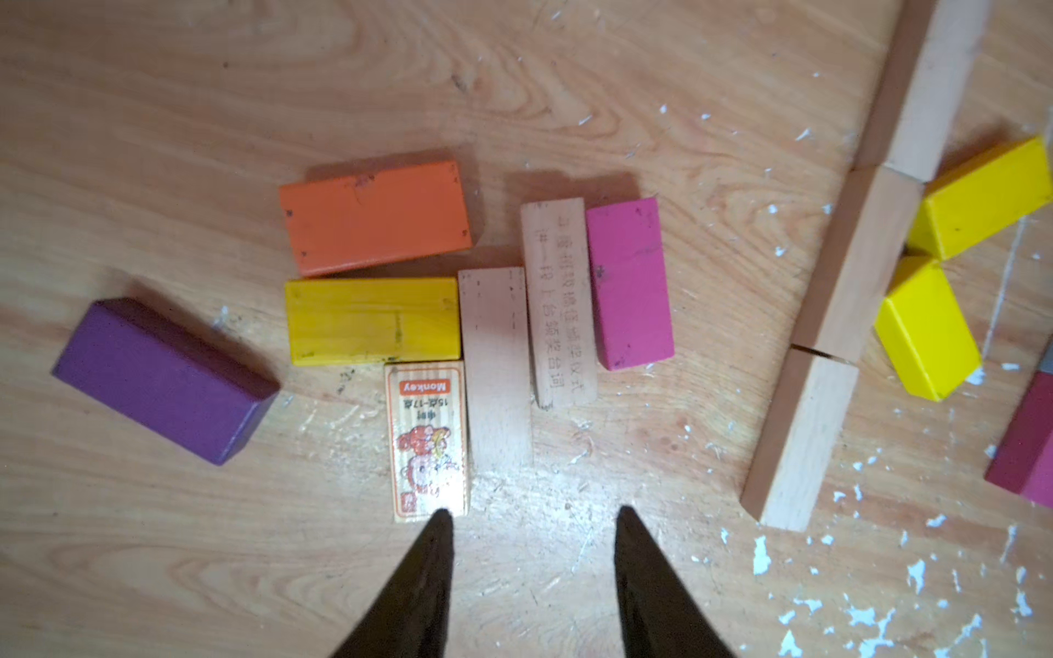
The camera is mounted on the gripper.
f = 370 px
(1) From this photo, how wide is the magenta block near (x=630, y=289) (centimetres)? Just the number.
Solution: 2.9
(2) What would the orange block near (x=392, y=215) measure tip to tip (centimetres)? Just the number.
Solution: 6.0
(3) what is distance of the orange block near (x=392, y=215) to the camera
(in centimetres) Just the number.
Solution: 12.9
